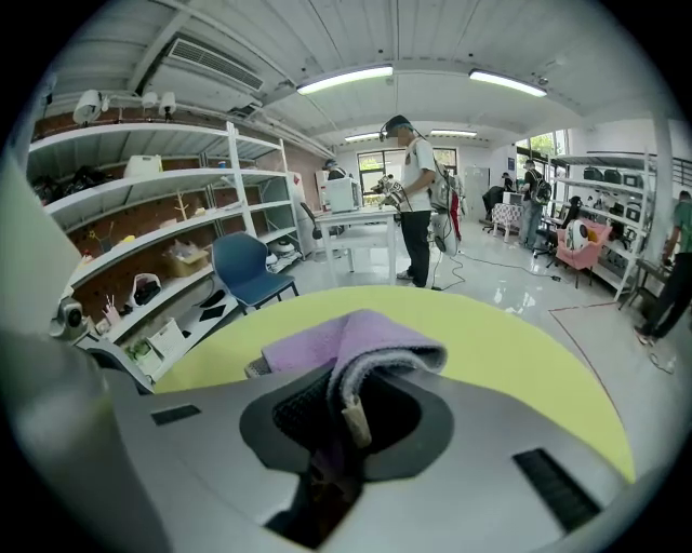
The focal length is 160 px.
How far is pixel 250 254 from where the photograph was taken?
123.2cm

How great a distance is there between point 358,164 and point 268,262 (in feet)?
15.63

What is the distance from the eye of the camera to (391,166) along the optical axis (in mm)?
4739

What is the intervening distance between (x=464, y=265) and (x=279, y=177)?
314.7 centimetres

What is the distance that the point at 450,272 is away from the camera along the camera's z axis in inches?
72.35

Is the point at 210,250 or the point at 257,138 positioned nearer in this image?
the point at 210,250

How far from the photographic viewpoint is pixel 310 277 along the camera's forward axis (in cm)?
221.4

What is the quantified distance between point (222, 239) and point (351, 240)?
1054 millimetres

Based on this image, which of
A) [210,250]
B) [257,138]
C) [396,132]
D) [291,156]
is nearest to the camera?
[396,132]

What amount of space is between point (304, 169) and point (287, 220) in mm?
2365

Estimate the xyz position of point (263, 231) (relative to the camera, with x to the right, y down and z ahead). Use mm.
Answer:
(-1549, -854, 2632)

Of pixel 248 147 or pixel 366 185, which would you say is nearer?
pixel 248 147

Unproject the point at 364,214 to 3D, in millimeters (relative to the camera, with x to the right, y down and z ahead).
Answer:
(105, -468, 1117)

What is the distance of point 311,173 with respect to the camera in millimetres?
4290

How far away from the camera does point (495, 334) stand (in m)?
0.18

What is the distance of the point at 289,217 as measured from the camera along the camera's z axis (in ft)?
8.62

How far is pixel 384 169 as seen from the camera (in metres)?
4.82
